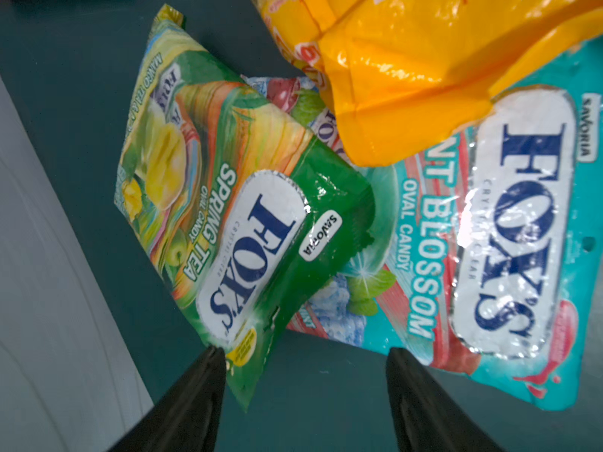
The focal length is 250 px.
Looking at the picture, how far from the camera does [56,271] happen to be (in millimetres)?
246

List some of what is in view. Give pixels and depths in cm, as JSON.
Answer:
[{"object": "green bag", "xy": [222, 196], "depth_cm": 11.8}]

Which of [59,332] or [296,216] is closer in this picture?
[296,216]

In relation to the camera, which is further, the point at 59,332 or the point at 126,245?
the point at 59,332

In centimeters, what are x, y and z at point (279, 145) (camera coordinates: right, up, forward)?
(-0.9, 3.1, 10.3)

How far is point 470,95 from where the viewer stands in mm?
69

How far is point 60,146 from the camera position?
221mm

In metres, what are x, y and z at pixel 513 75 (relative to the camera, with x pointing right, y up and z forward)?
(0.055, 0.037, 0.063)

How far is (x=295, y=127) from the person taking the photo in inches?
4.08

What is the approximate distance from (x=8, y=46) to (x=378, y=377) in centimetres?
39.7

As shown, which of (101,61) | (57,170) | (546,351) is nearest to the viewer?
(546,351)

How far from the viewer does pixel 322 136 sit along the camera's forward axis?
4.39 inches

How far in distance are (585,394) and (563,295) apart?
0.169ft

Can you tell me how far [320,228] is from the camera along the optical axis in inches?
4.08

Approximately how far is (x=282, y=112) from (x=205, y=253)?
0.076 meters

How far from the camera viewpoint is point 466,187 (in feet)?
0.305

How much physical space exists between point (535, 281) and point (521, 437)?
0.081 meters

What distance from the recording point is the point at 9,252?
8.94 inches
